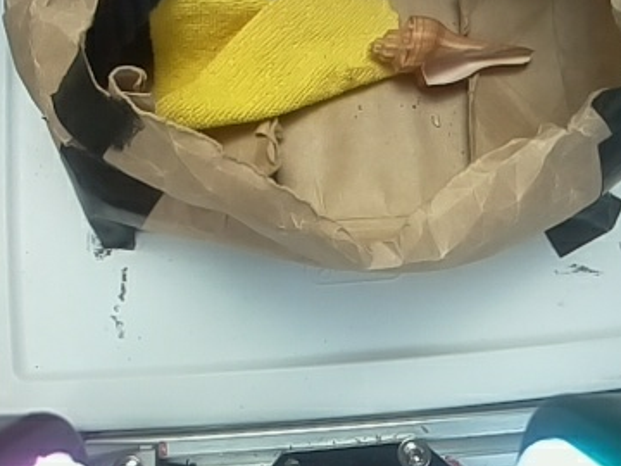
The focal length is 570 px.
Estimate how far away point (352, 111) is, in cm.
29.8
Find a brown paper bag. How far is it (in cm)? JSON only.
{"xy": [382, 176], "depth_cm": 29.4}
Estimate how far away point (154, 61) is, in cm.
29.9
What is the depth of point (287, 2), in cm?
28.5
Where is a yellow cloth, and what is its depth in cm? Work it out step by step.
Position in the image: (244, 56)
Edges: (155, 63), (396, 15)
Size in the image = √((396 − 155)² + (63 − 15)²) = 246 px
Physical size ≈ 12.9 cm
Depth = focal length × physical size ÷ size in the image = 570 × 12.9 ÷ 246 = 29.9 cm
